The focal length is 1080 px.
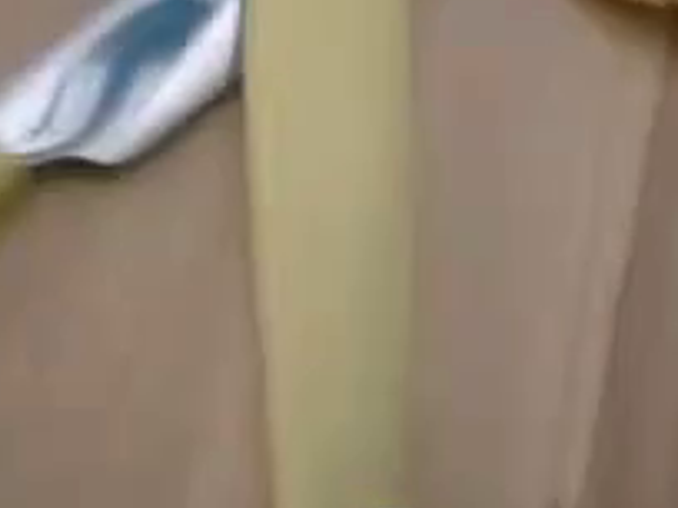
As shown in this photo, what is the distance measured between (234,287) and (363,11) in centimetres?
3.7

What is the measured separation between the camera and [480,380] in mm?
123

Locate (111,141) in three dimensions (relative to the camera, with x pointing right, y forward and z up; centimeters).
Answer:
(-2.5, 12.5, 1.2)

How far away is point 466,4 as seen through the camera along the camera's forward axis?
5.47 inches

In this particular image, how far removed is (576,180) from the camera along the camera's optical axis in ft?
0.433

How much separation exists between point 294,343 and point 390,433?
1.5 centimetres

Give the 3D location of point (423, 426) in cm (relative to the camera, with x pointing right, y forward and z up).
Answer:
(1.0, 12.0, -2.0)

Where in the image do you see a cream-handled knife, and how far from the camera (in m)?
[330,214], 0.125 m

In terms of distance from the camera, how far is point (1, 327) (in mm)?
121

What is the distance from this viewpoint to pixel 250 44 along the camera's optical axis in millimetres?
130

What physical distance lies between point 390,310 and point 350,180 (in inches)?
0.63

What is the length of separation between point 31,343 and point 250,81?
0.039m

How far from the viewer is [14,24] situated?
133mm

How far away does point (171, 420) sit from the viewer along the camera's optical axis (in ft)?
0.388

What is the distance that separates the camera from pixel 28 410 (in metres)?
0.118
